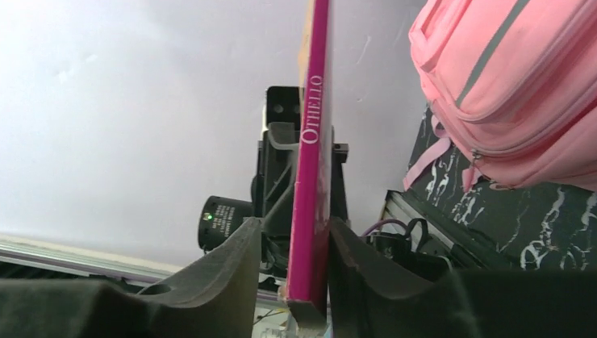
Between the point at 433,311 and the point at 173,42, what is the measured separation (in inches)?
29.21

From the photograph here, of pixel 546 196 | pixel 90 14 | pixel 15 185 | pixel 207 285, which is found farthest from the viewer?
pixel 15 185

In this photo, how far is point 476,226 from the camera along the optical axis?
1.469 ft

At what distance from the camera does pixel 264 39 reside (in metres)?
0.69

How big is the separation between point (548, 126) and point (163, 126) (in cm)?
66.0

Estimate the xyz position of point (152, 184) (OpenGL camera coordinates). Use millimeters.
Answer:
(-312, -33, -746)

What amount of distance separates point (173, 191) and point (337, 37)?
0.47m

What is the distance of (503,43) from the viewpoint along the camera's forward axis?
11.12 inches

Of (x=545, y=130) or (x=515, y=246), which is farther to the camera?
(x=515, y=246)

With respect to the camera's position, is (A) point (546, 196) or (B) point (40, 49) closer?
(A) point (546, 196)

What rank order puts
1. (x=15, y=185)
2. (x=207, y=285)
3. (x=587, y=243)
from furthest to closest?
(x=15, y=185) > (x=587, y=243) > (x=207, y=285)

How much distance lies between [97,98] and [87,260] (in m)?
0.35

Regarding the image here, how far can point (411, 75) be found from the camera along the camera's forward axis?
70.1cm

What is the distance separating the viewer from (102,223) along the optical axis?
0.76 meters

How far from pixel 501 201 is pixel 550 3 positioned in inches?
9.33

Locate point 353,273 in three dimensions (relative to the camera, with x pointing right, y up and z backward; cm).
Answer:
(1.4, -2.6, -8.5)

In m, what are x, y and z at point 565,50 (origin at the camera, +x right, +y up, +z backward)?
(0.174, 0.077, -0.229)

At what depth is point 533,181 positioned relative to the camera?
0.847 feet

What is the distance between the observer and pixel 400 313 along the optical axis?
0.04 metres

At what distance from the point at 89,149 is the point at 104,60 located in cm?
18.6

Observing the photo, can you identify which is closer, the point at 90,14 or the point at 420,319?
the point at 420,319

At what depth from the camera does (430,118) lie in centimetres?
65.6

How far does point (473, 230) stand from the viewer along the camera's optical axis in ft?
1.49
